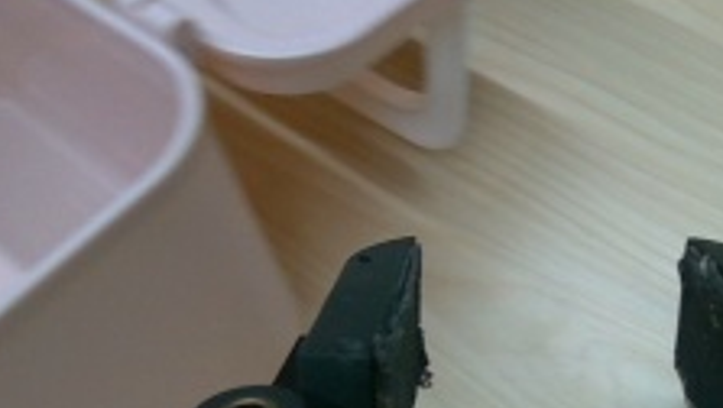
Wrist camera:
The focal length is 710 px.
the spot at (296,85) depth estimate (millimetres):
184
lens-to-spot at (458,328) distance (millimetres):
257
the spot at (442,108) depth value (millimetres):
258
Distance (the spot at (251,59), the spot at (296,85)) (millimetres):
13
